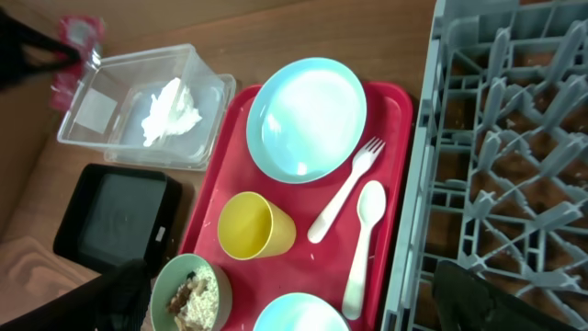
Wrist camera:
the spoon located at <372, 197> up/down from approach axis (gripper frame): 11.3 cm down
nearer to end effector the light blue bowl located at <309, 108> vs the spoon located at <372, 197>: The spoon
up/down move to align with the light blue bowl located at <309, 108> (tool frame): 3.8 cm down
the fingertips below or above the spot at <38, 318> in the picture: Above
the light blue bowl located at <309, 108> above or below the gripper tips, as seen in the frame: Above
